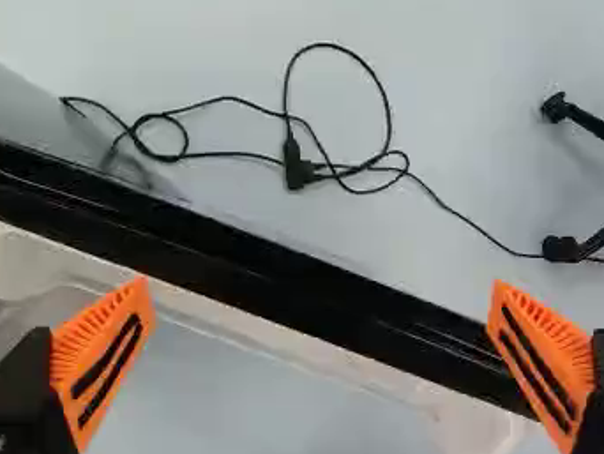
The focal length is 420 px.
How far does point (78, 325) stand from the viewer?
15.0cm

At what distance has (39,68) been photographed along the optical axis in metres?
1.032

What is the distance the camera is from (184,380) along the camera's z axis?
3.342 ft

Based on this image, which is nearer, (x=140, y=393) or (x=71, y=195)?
(x=71, y=195)

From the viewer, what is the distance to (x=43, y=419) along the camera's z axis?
0.385 feet

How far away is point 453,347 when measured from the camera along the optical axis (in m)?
0.245

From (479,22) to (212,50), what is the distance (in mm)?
718

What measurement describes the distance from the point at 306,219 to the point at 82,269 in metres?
0.721

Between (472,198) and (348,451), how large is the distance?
2.267 ft

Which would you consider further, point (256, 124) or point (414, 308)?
point (256, 124)

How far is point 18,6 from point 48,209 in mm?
1120

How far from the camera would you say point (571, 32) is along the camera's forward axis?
1.105 metres

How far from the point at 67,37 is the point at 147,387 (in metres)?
0.867

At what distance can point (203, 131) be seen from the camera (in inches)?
41.21

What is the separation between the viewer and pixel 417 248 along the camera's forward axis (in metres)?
1.067

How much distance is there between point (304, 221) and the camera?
41.50 inches

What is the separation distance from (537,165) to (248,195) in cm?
76.8

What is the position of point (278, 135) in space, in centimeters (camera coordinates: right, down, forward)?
(-5.9, -23.1, 105.4)

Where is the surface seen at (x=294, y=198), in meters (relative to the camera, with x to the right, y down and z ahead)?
(-0.019, -0.071, 1.055)

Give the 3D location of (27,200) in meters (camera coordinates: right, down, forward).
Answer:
(-0.148, -0.015, 0.232)

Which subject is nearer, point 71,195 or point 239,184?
point 71,195
